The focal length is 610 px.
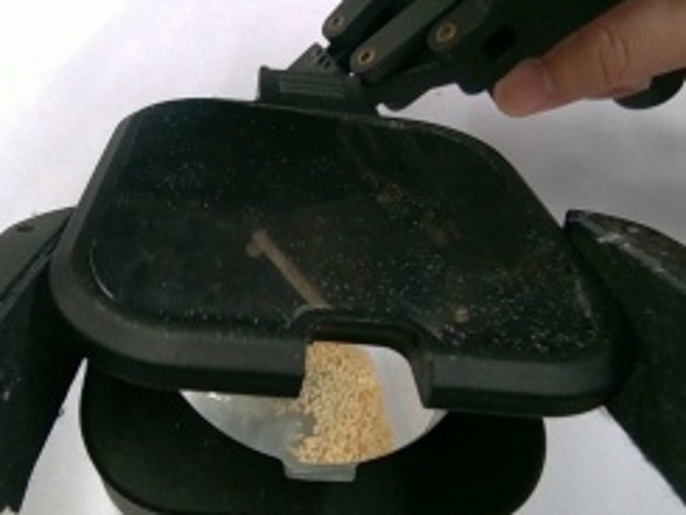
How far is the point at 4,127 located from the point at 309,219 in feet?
0.607

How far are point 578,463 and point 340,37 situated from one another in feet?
0.471

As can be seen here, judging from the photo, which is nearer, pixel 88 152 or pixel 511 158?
pixel 88 152

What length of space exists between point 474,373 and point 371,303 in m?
0.014

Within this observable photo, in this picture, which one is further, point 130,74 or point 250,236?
point 130,74

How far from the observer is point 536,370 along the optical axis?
7.6 centimetres

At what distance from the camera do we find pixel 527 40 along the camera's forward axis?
0.150 metres

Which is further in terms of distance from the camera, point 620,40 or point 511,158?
point 511,158

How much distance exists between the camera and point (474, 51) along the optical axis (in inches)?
5.84

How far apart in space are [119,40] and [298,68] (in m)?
0.125

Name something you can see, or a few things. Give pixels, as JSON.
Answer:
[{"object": "clear container", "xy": [343, 424]}]

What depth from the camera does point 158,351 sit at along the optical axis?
6.8cm

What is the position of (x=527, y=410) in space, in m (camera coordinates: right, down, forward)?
(0.022, 0.018, 0.077)

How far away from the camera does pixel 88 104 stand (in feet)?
0.759

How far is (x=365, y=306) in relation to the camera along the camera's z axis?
3.02 inches

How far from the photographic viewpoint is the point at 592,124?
11.09 inches

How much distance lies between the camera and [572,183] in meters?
0.258

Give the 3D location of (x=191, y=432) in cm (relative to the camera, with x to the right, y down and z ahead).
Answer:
(-2.2, 2.5, 8.6)
